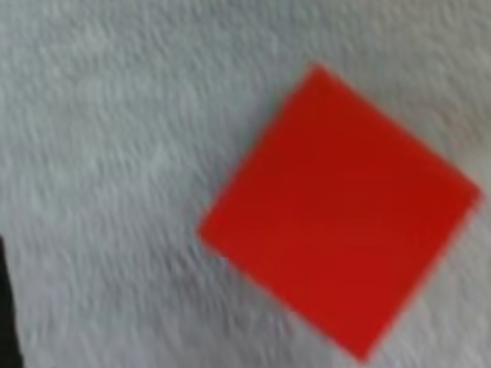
(1) How wide should I open the fingers to get around the red cube (centimeters)? Leave out the unit.
Solution: 4.0
